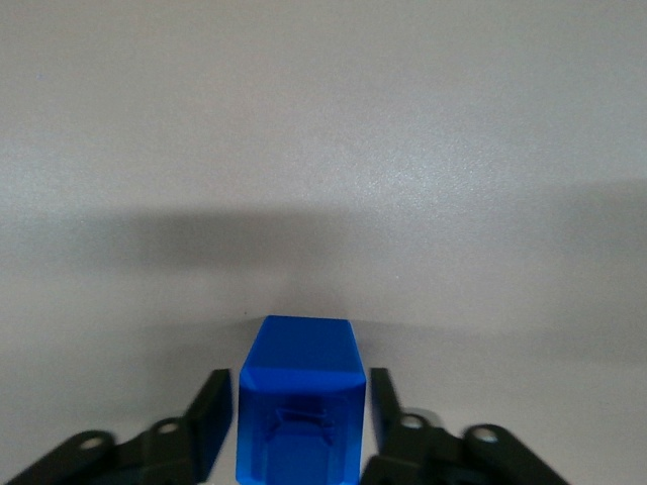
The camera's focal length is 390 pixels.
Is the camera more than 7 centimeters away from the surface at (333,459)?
yes
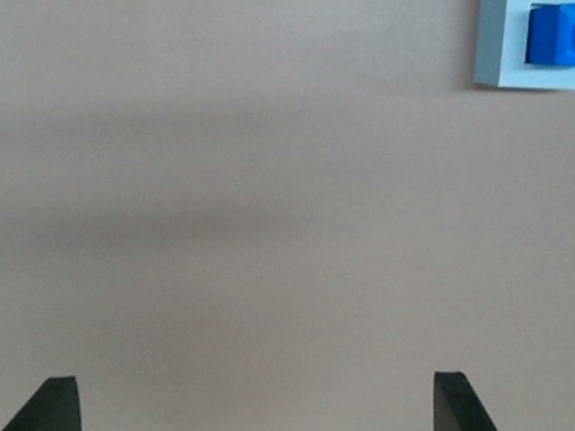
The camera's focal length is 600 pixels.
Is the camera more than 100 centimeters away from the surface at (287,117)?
no
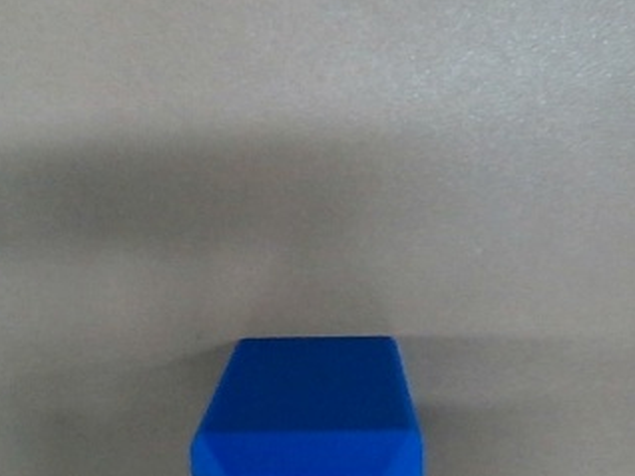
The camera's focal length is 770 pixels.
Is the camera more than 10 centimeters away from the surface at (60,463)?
yes
